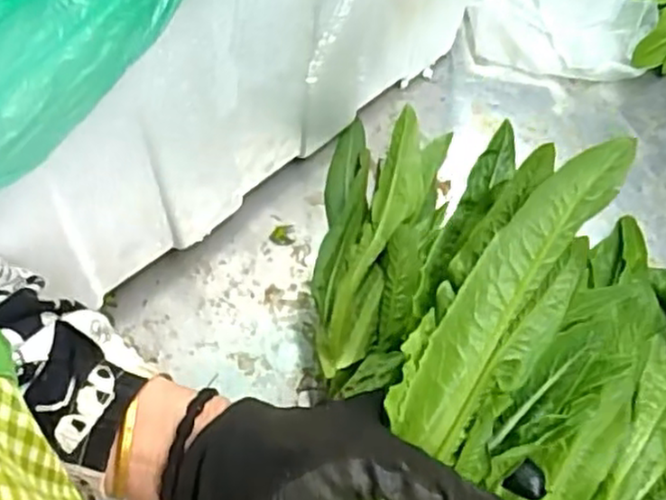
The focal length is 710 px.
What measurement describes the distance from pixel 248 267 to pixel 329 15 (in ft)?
0.627

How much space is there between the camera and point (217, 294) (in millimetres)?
522

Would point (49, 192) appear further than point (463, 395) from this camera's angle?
Yes

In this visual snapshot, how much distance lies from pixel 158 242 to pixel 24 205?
128mm

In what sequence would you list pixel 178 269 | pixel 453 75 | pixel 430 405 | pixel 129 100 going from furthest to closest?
pixel 453 75 → pixel 178 269 → pixel 129 100 → pixel 430 405

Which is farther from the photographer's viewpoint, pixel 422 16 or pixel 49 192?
pixel 422 16

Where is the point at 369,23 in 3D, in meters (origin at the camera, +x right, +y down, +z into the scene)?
(0.025, -0.155, 0.482)

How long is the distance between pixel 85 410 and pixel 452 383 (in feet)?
0.531

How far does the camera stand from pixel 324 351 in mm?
467

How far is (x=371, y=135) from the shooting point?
0.591 metres

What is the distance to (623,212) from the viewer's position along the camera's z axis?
553mm

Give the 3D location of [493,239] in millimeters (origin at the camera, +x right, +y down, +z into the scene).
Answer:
(72, -5, 320)

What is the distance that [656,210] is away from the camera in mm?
555

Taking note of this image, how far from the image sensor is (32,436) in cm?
25.8

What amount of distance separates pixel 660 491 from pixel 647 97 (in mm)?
331

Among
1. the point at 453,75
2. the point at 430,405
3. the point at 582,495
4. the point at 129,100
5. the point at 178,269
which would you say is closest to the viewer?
the point at 430,405

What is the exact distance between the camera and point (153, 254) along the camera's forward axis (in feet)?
1.610

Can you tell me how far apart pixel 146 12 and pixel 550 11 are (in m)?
0.452

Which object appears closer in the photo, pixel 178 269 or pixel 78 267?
pixel 78 267

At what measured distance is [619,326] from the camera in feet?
1.334

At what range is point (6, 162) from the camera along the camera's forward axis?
28.2cm

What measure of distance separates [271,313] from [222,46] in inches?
8.05

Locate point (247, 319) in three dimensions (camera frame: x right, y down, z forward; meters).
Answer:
(-0.062, 0.051, 0.514)
